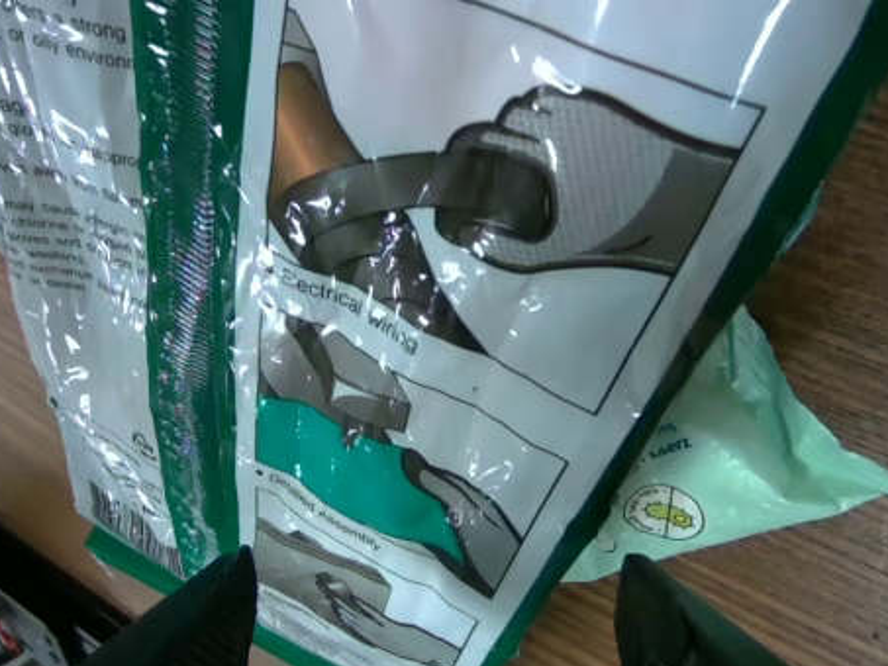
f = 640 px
Q: Before grasping the pale green packet, what lateral and vertical alignment move is needed?
[1] 4 cm left; 2 cm up [2] 4 cm right; 2 cm up
A: 2
Q: What's the depth to the package at (x=387, y=228)?
[1] 12 cm [2] 18 cm [3] 28 cm [4] 8 cm
A: 4
Q: how far should the hand go to the side and up or down to be in front of the package at (x=387, y=228)
[1] 1 cm left; 5 cm down [2] 1 cm left; 5 cm up
A: 2
